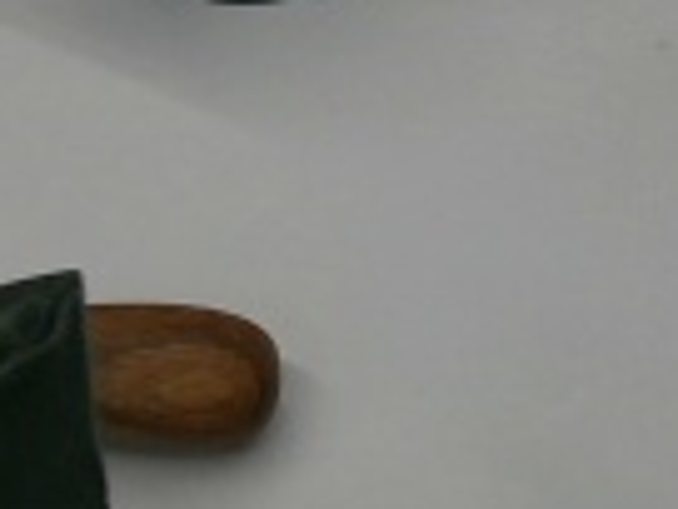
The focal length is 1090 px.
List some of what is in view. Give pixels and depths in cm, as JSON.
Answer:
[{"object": "brush handle", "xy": [137, 356], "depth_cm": 20.7}]

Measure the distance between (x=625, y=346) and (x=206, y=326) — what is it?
0.09 metres

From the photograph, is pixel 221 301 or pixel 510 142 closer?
pixel 221 301

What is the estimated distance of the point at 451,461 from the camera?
8.21 inches

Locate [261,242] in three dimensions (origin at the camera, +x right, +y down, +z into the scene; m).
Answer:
(-0.017, -0.003, 0.257)

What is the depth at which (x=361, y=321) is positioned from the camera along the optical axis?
0.777 feet

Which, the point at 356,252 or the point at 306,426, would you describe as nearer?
the point at 306,426

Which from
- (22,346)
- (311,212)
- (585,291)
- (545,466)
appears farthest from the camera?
(311,212)

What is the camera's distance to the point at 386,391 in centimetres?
22.2

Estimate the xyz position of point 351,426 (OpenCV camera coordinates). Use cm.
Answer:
(0.3, 3.4, 21.6)

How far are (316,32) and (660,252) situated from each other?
5.05 inches

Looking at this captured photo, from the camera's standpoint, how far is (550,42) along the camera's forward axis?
314mm

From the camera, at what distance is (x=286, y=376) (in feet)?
0.74

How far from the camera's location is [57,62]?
0.32 m

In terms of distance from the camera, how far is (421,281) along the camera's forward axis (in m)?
0.24

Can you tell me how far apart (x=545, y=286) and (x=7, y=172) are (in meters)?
0.14

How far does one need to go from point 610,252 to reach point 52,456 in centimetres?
18.6

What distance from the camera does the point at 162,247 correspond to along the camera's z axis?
257 mm
